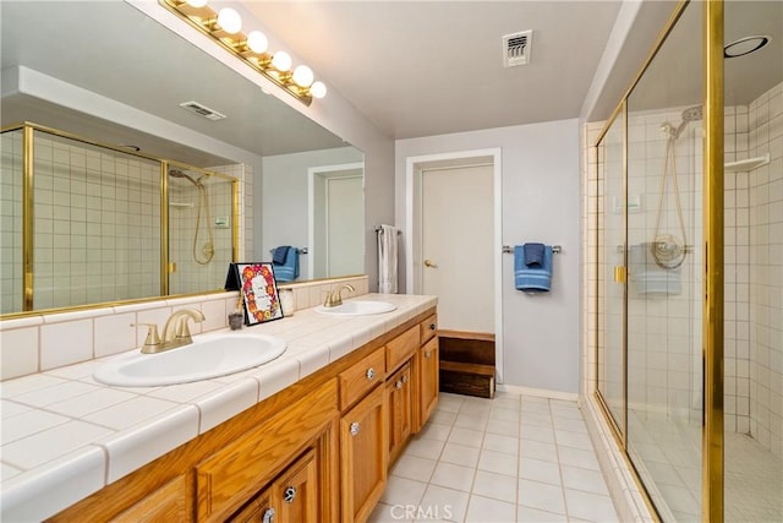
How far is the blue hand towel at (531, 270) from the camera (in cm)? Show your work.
Endpoints: (533, 242), (533, 291)
Real size ~ 36.5 cm
Size in pixels = 291 - 242 = 49 px
Focal length ~ 350 px
Depth = focal length * real size / size in pixels = 350 * 36.5 / 49 = 260.7 cm
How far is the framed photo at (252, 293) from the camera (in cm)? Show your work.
Endpoints: (251, 262), (251, 326)
Real size ~ 26.1 cm
Size in pixels = 326 - 262 = 64 px
Depth = focal length * real size / size in pixels = 350 * 26.1 / 64 = 142.7 cm
